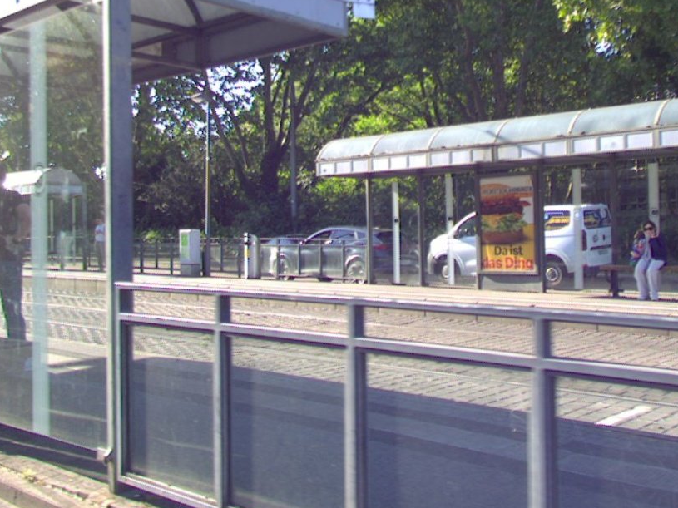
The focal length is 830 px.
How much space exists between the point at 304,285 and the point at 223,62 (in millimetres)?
13556

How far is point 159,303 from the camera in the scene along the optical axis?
18291mm

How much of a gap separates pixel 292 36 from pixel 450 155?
9.35 m

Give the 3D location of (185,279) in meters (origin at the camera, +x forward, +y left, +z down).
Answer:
(21.39, 3.92, 0.62)

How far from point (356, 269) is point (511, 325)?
6095 millimetres

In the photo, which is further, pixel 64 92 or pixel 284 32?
pixel 64 92

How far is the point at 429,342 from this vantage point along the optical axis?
1113cm

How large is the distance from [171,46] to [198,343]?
236 inches

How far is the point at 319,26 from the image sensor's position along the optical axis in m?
4.82

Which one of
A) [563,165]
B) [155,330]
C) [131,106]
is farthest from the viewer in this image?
[563,165]

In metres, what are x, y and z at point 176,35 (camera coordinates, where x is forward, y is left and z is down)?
(6.10, 1.20, -1.57)

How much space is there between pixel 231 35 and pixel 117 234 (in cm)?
232

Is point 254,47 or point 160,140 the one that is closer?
point 254,47

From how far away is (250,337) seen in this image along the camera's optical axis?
39.4 ft

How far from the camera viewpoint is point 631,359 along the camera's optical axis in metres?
9.39

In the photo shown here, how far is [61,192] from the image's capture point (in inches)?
991

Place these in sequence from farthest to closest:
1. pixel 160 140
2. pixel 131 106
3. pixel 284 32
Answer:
pixel 160 140, pixel 284 32, pixel 131 106

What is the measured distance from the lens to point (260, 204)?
38865 mm

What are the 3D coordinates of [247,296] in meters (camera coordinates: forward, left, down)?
(16.43, 1.79, 0.80)

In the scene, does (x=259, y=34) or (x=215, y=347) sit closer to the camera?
(x=259, y=34)

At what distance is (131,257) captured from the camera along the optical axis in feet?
12.5

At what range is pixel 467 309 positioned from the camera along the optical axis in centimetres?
1288

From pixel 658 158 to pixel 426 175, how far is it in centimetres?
480
